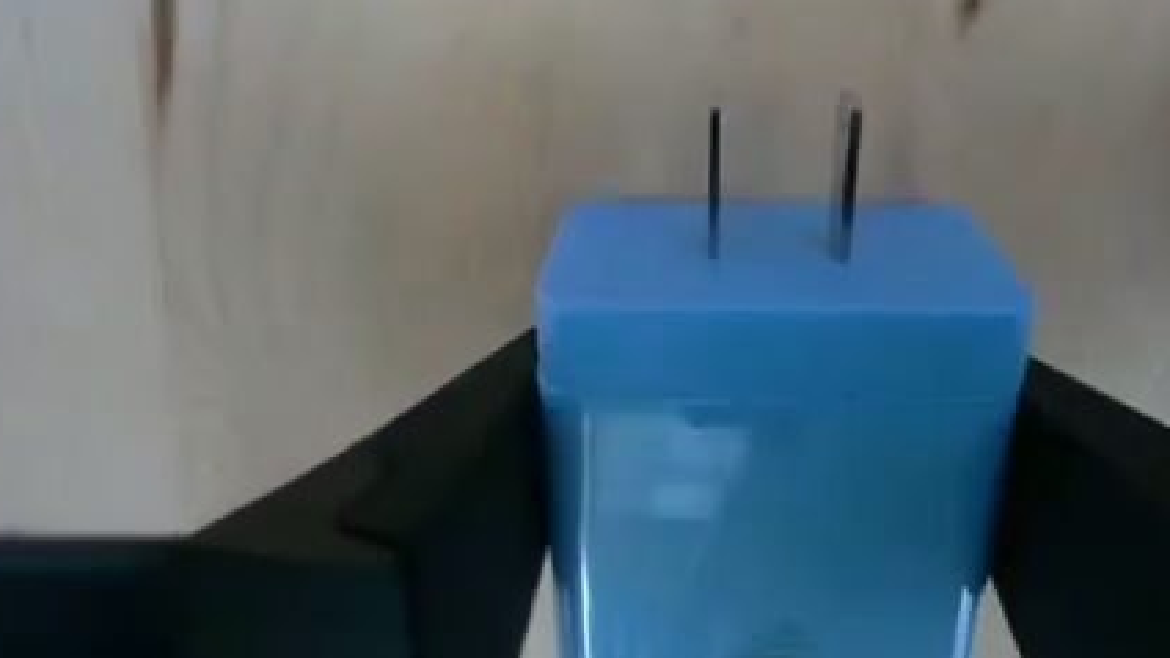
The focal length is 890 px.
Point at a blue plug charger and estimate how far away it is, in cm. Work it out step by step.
Position in the image: (780, 395)
Edge pixels: (546, 450), (1006, 450)
Size in the image = 1006 - 546 = 460 px
True size ~ 4.2 cm
Depth = focal length * true size / size in the image = 890 * 4.2 / 460 = 8.1 cm
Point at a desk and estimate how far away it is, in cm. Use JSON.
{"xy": [334, 37], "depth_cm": 9.7}
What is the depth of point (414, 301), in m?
0.107
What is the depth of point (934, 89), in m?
0.098
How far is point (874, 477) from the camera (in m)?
0.082
